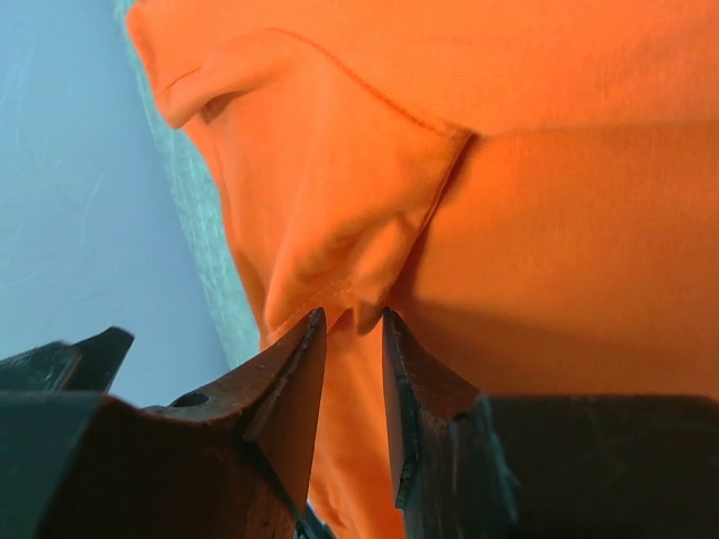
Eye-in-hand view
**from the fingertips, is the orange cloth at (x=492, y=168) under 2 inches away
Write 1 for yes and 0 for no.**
0

